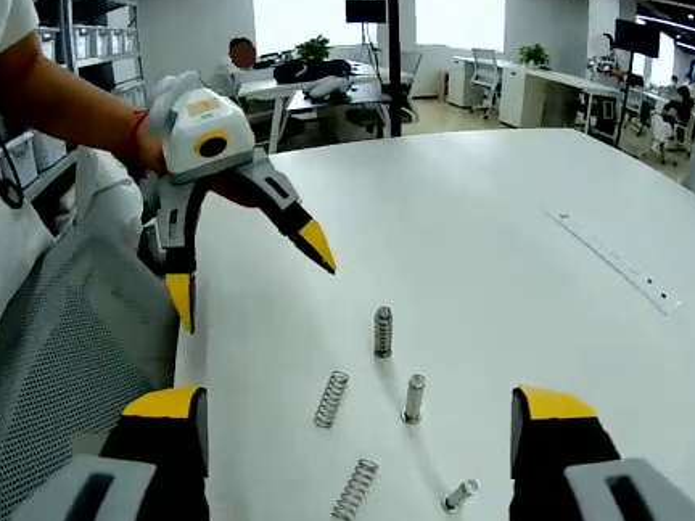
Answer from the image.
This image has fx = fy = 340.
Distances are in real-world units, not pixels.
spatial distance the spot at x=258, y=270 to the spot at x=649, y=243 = 63.4 centimetres
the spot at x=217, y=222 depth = 54.3 centimetres
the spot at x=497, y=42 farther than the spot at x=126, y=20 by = 177.8 centimetres
